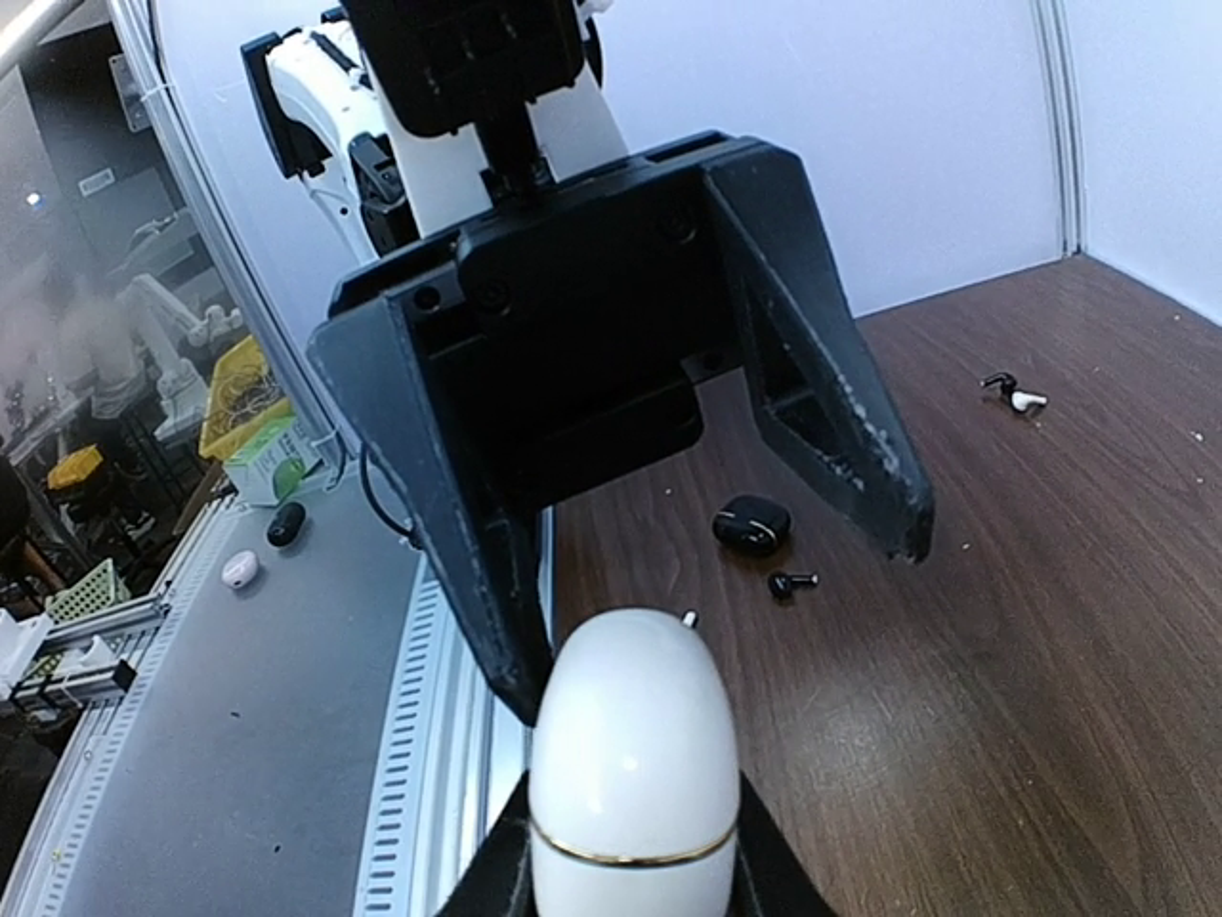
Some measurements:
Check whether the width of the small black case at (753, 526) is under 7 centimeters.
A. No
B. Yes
B
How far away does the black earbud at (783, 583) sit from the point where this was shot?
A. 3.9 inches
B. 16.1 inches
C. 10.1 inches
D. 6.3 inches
B
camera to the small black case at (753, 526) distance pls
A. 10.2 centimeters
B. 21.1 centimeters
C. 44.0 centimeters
C
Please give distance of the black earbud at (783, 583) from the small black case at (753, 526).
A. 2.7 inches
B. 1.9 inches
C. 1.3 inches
B
